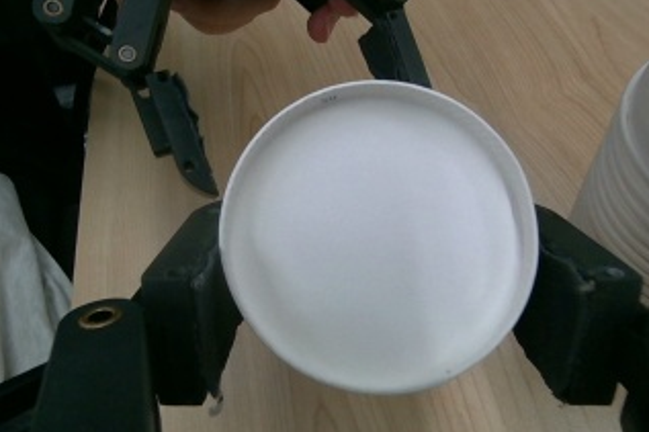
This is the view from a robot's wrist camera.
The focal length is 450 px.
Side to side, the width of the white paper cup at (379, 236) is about 5.4cm.
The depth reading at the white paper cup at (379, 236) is 7.8cm.
